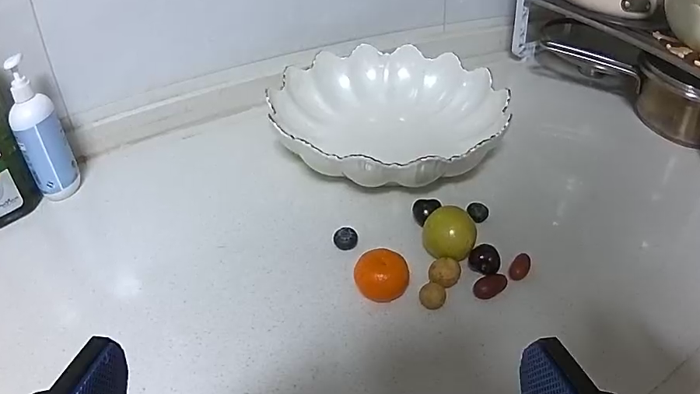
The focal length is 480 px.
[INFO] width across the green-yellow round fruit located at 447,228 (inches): 1.9
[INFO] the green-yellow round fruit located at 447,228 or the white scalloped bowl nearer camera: green-yellow round fruit
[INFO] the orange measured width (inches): 1.8
